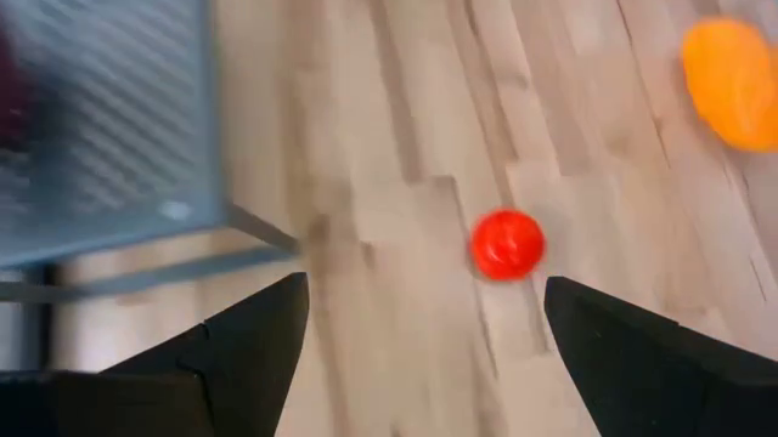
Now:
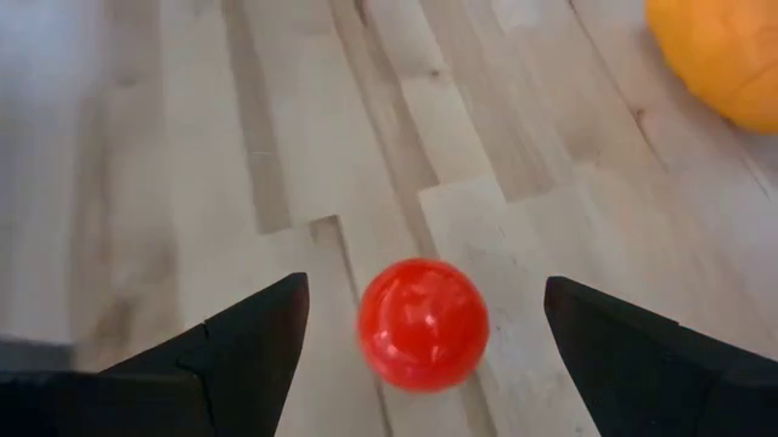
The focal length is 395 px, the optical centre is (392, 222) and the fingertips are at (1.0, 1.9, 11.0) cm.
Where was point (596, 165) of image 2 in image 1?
[623, 158]
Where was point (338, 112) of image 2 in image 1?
[454, 103]
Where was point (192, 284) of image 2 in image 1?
[363, 212]
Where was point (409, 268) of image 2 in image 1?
[504, 216]
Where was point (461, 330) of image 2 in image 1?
[530, 250]
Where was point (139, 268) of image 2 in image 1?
[328, 196]
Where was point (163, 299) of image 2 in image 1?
[346, 218]
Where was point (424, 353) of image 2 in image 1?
[508, 260]
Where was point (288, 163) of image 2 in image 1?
[421, 137]
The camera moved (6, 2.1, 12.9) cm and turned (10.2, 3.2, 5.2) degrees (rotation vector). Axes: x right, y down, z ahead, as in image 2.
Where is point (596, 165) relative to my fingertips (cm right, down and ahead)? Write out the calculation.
In image 1: (623, 158)
Lens distortion: small
Corrected for the turn = (623, 158) rotated by (-10.2, -3.2, -5.2) degrees = (587, 211)
Shift in y = 211 - 165 = 46 px
Pixels from centre = 211 - 222 = -11 px
Depth = (focal length * move down - pixels from centre * move ahead) / shift = (395 * 2.1 - (-11) * 12.9) / 46 = (829.5 - (-141.9)) / 46 = 971.4 / 46 = 21.1 cm
Right of the camera = (x - centre x) * depth / focal length = (596 - 392) * 21.1 / 395 = 10.9 cm
Down from the camera = (y - centre y) * depth / focal length = (165 - 222) * 21.1 / 395 = -3.0 cm
From the fingertips = (right, down, depth) - fingertips = (10.9, -3.0, 21.1) - (1.0, 1.9, 11.0) = (9.9, -4.9, 10.1) cm
If I closed now, would that point be between the fingertips? no
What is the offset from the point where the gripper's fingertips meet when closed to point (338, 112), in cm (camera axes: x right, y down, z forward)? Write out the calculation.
In image 1: (454, 103)
Lens distortion: small
Corrected for the turn = (454, 103) rotated by (-10.2, -3.2, -5.2) degrees = (422, 173)
Shift in x = 422 - 338 = 84 px
Pixels from centre = 422 - 392 = 30 px
Depth = (focal length * move right - pixels from centre * move ahead) / shift = (395 * 6 - 30 * 12.9) / 84 = (2370 - 387) / 84 = 1983 / 84 = 23.6 cm
Right of the camera = (x - centre x) * depth / focal length = (338 - 392) * 23.6 / 395 = -3.2 cm
Down from the camera = (y - centre y) * depth / focal length = (112 - 222) * 23.6 / 395 = -6.6 cm
From the fingertips = (right, down, depth) - fingertips = (-3.2, -6.6, 23.6) - (1.0, 1.9, 11.0) = (-4.2, -8.5, 12.6) cm
If I closed now, would that point be between the fingertips? no
